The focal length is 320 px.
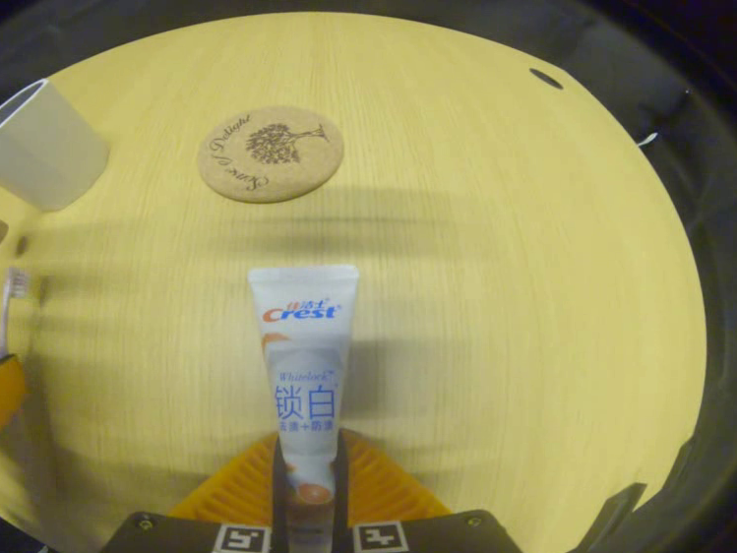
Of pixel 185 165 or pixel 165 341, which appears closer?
pixel 165 341

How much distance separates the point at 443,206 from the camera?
0.574 ft

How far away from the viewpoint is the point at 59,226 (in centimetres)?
12.9

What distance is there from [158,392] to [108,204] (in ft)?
0.437

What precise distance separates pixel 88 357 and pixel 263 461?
4.65 inches

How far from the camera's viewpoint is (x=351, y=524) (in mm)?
60

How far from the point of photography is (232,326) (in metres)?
0.136

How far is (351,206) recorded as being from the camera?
164 mm

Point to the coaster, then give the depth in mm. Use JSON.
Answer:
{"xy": [269, 153], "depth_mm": 164}

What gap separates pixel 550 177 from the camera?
20.4cm

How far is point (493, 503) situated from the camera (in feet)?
0.433

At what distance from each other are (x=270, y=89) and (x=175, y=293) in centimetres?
17.7

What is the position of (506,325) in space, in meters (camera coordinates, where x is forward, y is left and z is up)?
(0.162, -0.077, -0.028)

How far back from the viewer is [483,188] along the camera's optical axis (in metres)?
0.186

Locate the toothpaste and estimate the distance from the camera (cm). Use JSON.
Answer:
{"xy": [305, 366], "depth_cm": 9.8}

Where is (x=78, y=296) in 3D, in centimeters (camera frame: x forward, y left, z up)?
(12.1, 16.1, -0.7)

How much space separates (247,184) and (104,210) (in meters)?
0.094
